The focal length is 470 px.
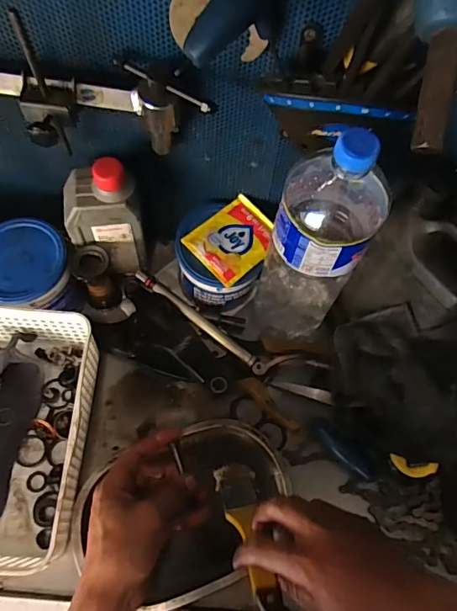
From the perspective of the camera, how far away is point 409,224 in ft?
1.569

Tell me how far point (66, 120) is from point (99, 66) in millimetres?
54

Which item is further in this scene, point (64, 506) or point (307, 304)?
point (307, 304)

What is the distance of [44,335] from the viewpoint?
55.5cm

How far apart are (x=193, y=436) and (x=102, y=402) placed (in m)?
0.118

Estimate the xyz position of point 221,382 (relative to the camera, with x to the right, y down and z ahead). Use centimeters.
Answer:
(-0.8, 8.7, 53.9)

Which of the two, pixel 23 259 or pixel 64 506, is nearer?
pixel 64 506

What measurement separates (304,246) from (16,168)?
1.160 feet

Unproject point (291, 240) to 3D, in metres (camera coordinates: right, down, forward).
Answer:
(0.054, -0.056, 0.411)

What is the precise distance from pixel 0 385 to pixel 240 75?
421mm

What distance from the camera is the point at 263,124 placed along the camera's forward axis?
464 mm

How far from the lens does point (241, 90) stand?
43.1 centimetres

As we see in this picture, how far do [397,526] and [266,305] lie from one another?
0.287 m

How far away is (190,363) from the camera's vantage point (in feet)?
1.784

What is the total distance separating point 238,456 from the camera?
518 mm

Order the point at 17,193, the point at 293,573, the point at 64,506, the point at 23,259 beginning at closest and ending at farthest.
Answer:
the point at 293,573 < the point at 64,506 < the point at 23,259 < the point at 17,193

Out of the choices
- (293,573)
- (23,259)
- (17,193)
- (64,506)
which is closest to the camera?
(293,573)

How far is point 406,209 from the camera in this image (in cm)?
47.7

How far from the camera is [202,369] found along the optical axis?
1.794ft

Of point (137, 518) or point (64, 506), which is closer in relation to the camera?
point (137, 518)

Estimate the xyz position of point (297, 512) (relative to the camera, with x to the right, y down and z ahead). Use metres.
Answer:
(0.058, 0.174, 0.399)

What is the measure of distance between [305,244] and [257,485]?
27.1 centimetres

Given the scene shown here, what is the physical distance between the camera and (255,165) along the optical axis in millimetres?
516
